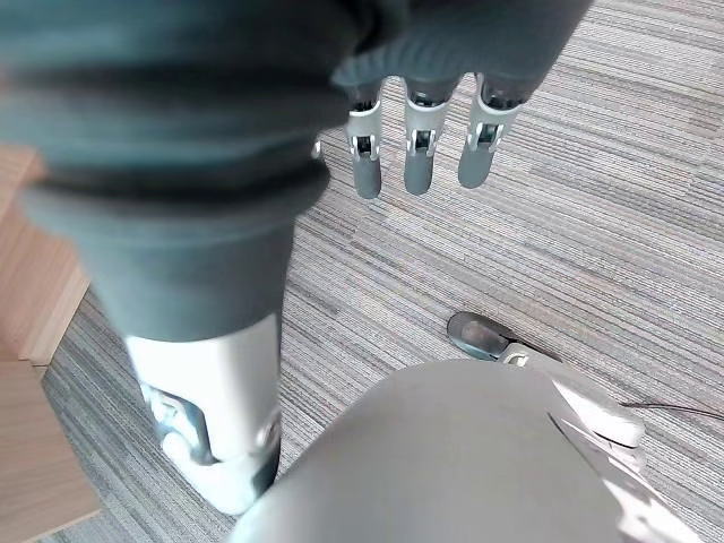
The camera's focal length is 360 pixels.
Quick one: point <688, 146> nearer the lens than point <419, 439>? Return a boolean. False
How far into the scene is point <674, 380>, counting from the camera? 49.1 centimetres
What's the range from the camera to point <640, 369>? 50.4 centimetres
